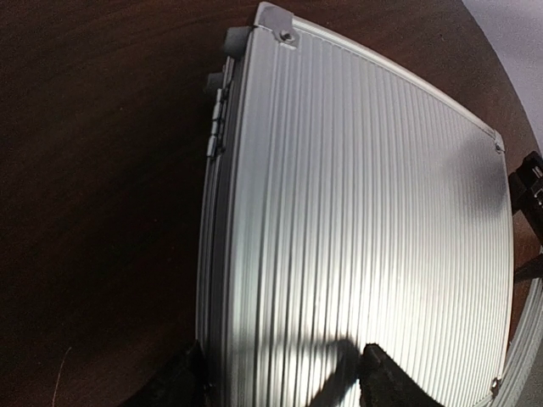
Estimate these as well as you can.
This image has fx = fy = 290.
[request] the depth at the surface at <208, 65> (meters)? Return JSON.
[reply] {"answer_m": 0.15}
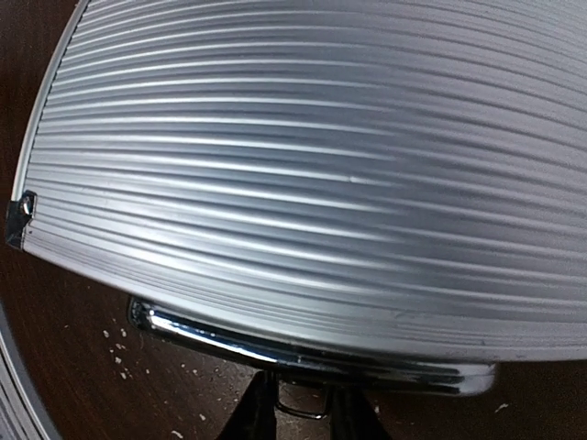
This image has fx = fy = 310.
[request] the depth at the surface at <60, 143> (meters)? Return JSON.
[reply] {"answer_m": 0.07}
